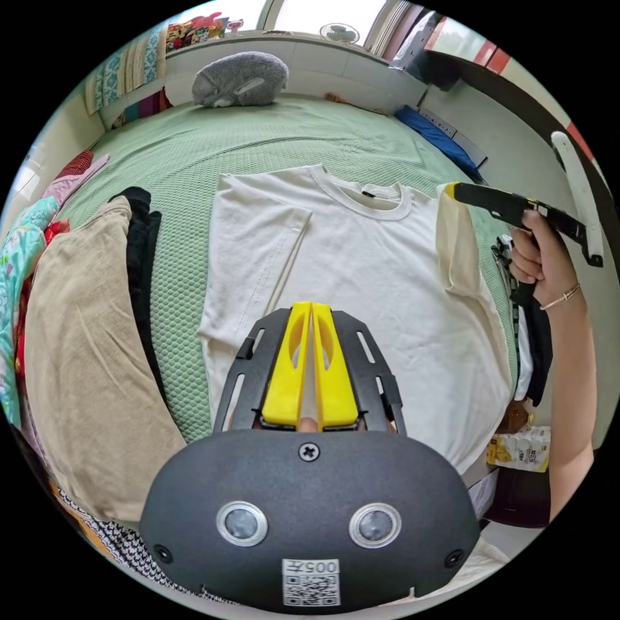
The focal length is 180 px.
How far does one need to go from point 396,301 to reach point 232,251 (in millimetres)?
213

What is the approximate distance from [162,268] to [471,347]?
0.46 meters

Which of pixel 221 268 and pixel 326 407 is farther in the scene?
pixel 221 268

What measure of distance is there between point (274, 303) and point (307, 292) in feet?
0.13

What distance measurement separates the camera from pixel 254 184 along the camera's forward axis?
216 millimetres

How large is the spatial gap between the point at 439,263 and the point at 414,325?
0.13 metres

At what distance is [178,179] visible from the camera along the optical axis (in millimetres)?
210

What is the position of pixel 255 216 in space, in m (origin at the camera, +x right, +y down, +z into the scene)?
(-0.074, -0.126, 0.209)

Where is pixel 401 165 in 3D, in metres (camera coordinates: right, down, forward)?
(0.239, -0.402, 0.355)

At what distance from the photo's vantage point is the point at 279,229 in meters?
0.21

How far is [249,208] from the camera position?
0.21 meters

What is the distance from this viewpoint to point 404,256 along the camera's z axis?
24.8 centimetres

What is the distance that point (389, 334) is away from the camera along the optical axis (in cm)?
21.1

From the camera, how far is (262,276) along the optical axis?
0.638 feet

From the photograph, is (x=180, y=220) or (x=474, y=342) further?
(x=474, y=342)

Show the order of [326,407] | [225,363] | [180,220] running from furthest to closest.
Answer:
[180,220]
[225,363]
[326,407]

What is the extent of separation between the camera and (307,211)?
225mm

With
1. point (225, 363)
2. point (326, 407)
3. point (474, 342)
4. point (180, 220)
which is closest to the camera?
point (326, 407)

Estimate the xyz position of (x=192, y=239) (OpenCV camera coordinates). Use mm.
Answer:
(-152, -95, 189)

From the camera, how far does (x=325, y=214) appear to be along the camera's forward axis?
0.24 meters

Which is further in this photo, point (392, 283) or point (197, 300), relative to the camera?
point (392, 283)

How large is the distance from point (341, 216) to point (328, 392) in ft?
0.82

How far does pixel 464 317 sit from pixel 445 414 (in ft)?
0.51
